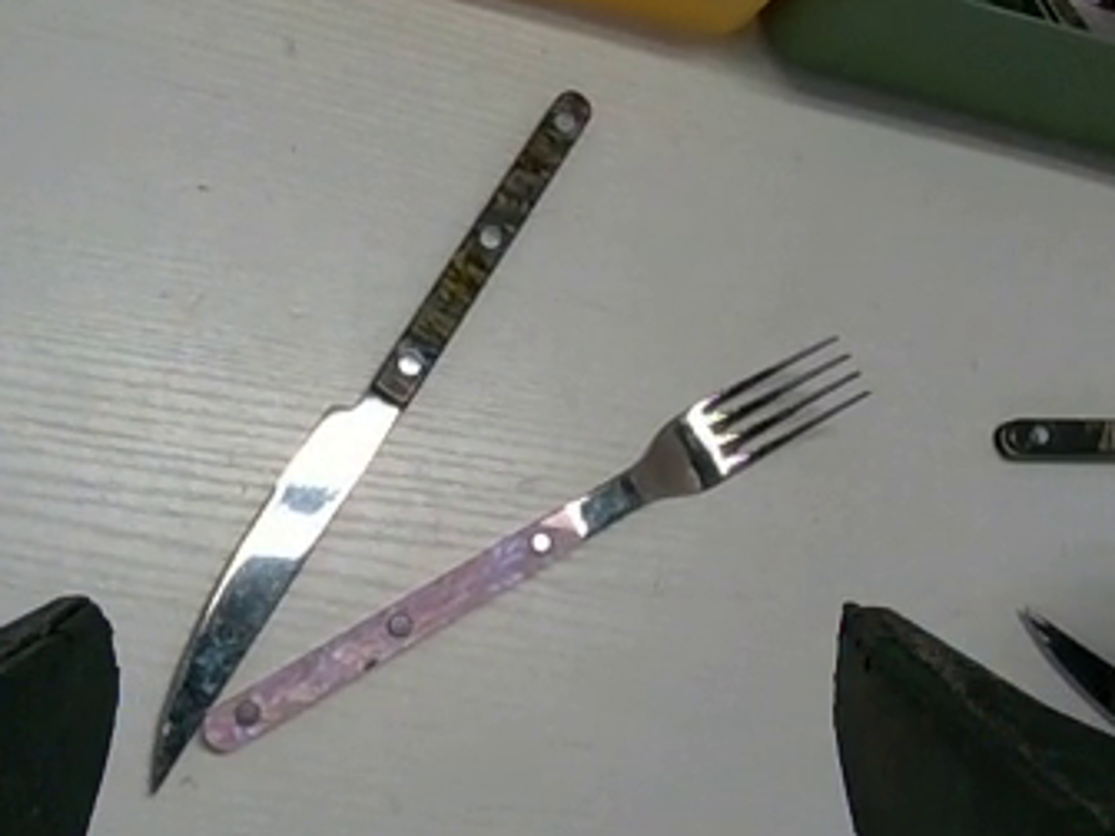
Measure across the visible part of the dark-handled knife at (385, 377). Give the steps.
Actual size: about 22.0 cm
Endpoints: (160, 723), (571, 93)
Size in pixels = sqrt((571 - 160)^2 + (723 - 93)^2) = 752 px
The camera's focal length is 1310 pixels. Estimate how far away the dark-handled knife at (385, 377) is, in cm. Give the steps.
Depth = focal length * actual size / size in pixels = 1310 * 22.0 / 752 = 38.3 cm
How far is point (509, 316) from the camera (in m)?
0.39
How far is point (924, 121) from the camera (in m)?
0.44
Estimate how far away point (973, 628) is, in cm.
41.3
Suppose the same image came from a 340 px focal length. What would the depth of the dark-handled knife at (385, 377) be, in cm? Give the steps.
Depth = focal length * actual size / size in pixels = 340 * 22.0 / 752 = 9.9 cm
